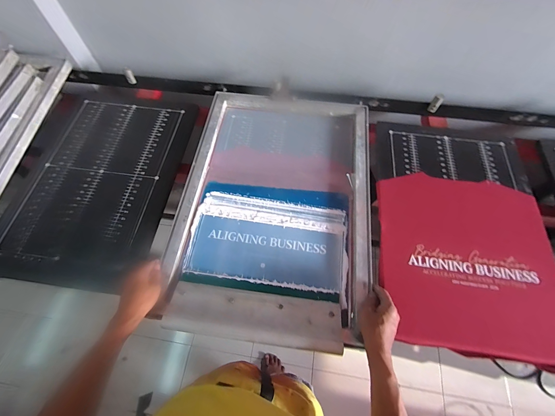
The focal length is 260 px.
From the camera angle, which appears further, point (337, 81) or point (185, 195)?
point (337, 81)

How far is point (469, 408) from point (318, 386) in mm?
655

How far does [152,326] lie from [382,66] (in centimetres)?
143.4

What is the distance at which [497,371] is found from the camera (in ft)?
3.85

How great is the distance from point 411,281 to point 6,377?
1.75m

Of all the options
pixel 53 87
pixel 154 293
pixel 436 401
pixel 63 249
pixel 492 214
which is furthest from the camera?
pixel 436 401

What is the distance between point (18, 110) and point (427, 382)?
1.77m

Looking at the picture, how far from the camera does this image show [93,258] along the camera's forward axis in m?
0.60

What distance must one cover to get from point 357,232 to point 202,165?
1.412ft

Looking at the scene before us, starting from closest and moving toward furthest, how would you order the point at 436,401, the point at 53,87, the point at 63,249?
1. the point at 63,249
2. the point at 53,87
3. the point at 436,401

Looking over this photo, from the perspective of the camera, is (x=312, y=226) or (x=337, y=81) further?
(x=337, y=81)

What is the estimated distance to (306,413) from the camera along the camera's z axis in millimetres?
428

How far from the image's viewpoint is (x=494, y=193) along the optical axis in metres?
0.70

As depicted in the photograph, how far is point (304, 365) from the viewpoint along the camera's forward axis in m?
1.20

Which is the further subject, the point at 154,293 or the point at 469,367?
the point at 469,367

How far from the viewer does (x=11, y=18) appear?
2.702 ft

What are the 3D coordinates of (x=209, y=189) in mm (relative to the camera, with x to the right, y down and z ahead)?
(-182, -49, 687)

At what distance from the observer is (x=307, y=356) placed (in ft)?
3.98

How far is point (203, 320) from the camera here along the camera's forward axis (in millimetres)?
503

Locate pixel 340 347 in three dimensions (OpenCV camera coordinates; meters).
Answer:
(0.115, 0.258, 0.482)

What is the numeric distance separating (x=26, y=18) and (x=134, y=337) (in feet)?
4.27

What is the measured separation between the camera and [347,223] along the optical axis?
2.129ft

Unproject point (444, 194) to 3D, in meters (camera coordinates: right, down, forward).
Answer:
(0.439, -0.035, 0.700)
